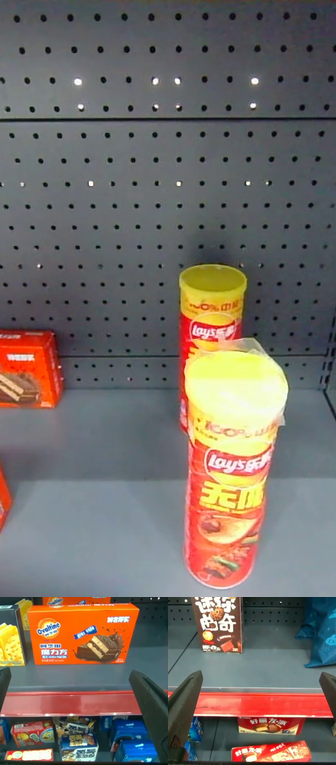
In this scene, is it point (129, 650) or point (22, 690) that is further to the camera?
point (129, 650)

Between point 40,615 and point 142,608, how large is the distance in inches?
14.16

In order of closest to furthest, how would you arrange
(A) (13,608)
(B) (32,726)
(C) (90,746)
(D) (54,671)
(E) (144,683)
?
(E) (144,683), (A) (13,608), (D) (54,671), (C) (90,746), (B) (32,726)

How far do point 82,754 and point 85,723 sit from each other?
0.314ft

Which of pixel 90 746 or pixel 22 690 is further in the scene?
pixel 90 746

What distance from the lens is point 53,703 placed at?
0.244 m

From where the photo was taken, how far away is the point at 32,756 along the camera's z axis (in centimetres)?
46.4

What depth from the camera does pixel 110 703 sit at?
25.8 cm

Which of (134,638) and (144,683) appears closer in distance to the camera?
(144,683)

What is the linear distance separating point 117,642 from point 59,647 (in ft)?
0.335

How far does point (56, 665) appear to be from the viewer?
295mm

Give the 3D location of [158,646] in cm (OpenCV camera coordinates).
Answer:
(16.8, -7.9, 38.5)

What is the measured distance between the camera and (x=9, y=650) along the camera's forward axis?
0.858ft

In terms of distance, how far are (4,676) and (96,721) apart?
516mm

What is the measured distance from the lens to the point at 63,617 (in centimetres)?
24.3

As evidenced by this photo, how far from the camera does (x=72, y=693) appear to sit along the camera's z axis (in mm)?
244

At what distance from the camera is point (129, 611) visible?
254 millimetres

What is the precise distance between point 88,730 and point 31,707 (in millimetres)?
307

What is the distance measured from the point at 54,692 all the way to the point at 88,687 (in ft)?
0.187

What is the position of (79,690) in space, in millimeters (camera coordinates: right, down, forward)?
(-8, 15, 255)

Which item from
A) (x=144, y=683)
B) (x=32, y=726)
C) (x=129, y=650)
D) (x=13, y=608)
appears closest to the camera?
(x=144, y=683)

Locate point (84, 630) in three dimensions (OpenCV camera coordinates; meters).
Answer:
(0.001, -0.085, 0.262)

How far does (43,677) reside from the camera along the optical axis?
0.265m
